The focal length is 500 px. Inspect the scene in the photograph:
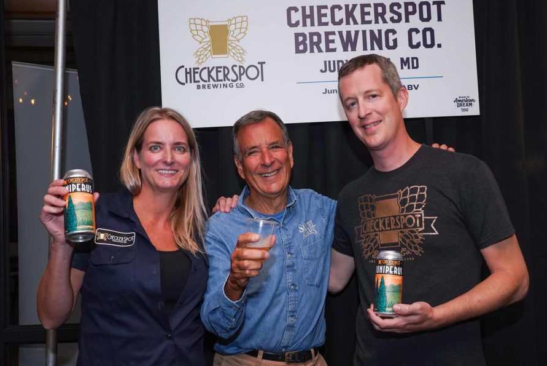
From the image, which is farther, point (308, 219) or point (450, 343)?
point (308, 219)

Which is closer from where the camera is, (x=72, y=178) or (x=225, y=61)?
(x=72, y=178)

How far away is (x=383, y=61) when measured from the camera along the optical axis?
75.5 inches

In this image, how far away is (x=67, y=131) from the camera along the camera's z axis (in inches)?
107

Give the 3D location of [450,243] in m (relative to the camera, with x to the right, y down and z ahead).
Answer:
(0.62, 0.21, 1.74)

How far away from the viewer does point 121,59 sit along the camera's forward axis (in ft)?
8.36

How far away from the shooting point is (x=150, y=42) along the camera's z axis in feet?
8.42

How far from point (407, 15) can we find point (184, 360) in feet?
6.13

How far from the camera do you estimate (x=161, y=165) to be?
1.98 meters

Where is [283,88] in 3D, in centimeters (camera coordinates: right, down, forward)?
(5, -46, 247)

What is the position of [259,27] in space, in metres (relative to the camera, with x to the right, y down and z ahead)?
(-0.07, -0.76, 2.49)

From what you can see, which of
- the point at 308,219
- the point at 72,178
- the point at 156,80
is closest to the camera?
the point at 72,178

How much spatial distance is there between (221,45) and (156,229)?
100 centimetres

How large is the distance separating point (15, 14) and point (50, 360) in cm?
187

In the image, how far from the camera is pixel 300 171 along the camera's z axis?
254cm

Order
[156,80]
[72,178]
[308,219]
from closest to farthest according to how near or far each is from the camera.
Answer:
[72,178]
[308,219]
[156,80]

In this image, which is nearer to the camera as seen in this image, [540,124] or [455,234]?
[455,234]

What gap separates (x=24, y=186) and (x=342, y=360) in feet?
6.10

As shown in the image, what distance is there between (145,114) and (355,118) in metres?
0.85

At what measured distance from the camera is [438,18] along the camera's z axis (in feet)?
8.04

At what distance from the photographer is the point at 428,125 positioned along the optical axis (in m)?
2.51

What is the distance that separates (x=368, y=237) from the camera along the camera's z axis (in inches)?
74.4

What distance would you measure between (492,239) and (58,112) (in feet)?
6.14
